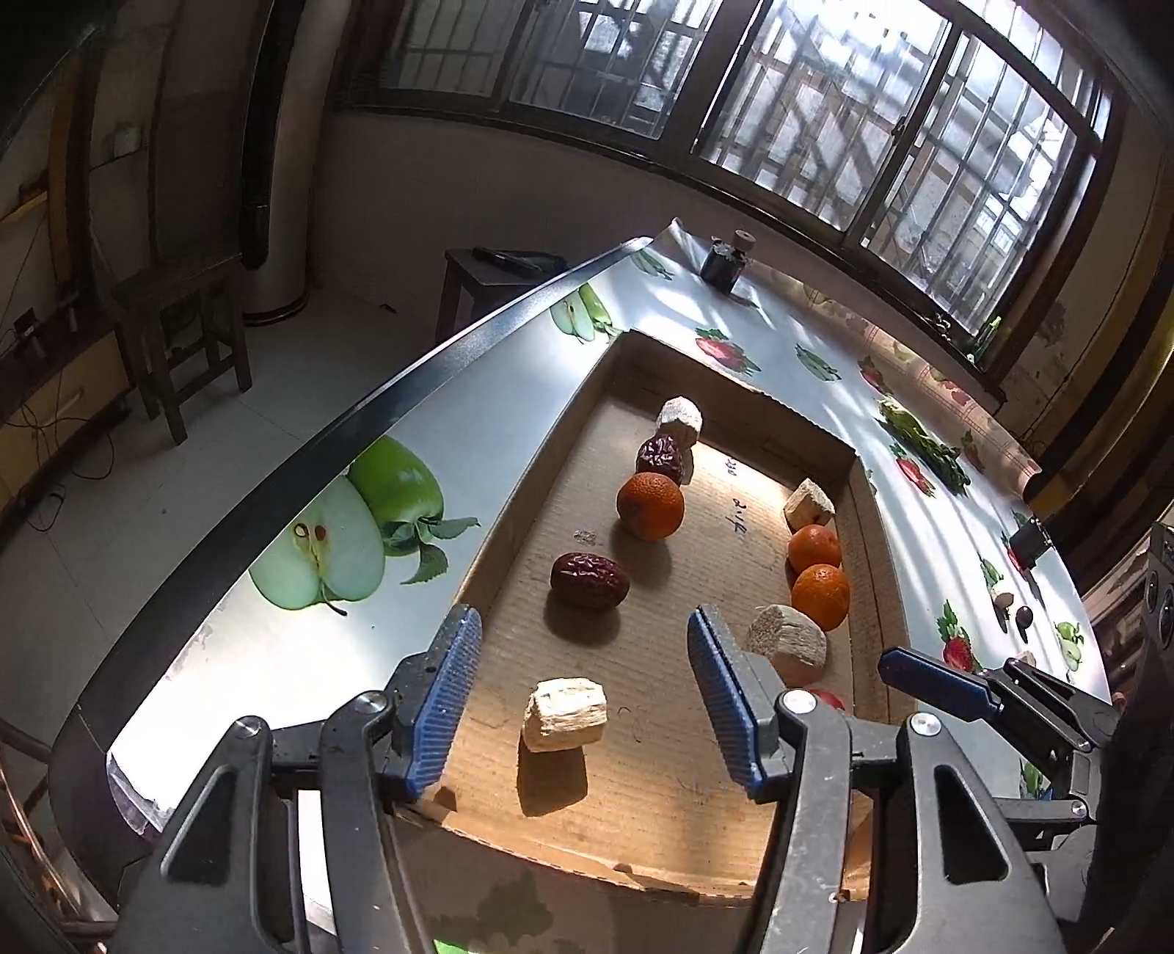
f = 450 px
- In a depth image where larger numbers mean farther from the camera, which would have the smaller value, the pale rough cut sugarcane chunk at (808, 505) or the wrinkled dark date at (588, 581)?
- The wrinkled dark date
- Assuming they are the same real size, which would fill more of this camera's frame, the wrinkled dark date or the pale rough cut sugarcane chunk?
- The wrinkled dark date
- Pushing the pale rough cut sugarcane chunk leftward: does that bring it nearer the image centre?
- Yes
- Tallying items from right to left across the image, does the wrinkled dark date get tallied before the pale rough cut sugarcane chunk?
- No
